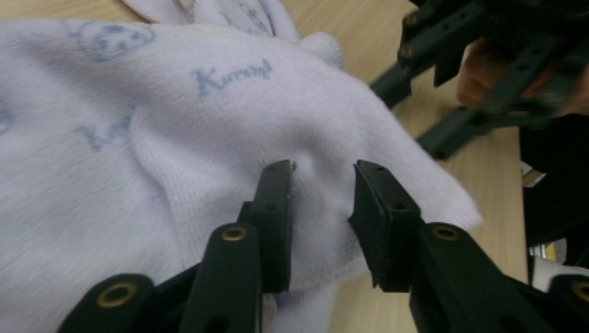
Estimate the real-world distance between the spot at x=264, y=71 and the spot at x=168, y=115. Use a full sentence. A straight line from the spot at x=264, y=71 to the spot at x=168, y=115 would be 50 millimetres long.
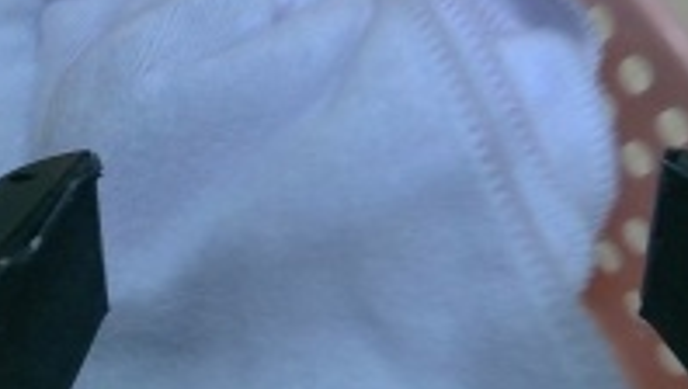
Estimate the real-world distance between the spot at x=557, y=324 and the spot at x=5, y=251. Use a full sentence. A straight line from the spot at x=557, y=324 to the spot at x=5, y=251 would be 115 millimetres long.
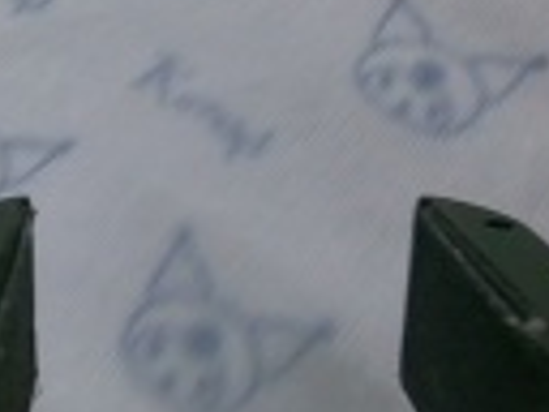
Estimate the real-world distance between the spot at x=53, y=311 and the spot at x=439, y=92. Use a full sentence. A straight line from the spot at x=53, y=311 to the spot at x=439, y=92 would be 70 millimetres long.
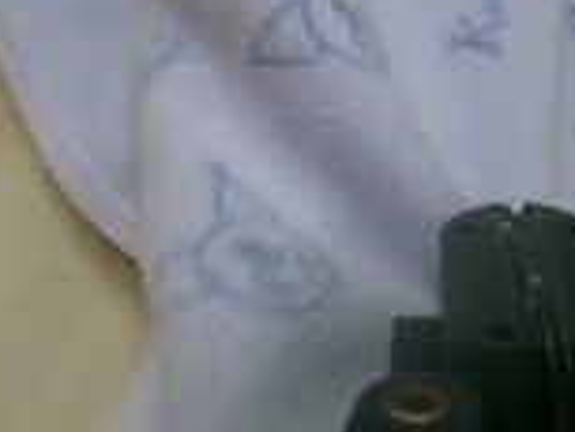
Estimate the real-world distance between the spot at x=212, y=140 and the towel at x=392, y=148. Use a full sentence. A straight line from the spot at x=212, y=140 to the towel at x=392, y=148 would be 27 millimetres long.
